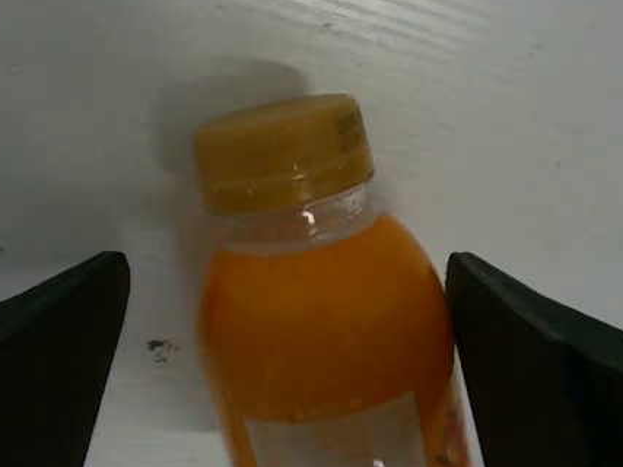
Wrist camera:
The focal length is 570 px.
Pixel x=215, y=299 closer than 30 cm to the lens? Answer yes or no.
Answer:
Yes
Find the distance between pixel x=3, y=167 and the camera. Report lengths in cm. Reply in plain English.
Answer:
It's roughly 13.3 cm from the lens.
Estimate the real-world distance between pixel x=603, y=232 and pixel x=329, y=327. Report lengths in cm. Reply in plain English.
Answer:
approx 13.4 cm
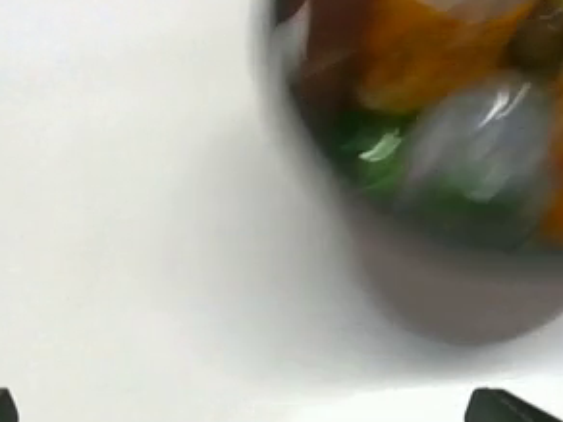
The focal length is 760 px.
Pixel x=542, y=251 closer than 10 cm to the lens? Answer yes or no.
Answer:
No
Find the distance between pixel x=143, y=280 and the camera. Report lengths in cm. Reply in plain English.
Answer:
It's roughly 52.2 cm from the lens.
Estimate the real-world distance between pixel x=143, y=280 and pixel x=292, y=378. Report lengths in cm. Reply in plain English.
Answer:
approx 12.5 cm
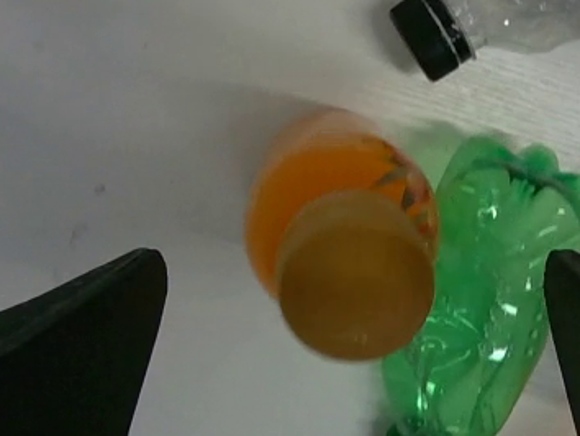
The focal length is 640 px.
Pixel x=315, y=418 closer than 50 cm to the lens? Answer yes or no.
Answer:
Yes
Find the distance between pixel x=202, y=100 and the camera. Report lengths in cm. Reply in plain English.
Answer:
It's roughly 25.5 cm from the lens.
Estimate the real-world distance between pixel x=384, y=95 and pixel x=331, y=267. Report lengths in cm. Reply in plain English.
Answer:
approx 12.4 cm
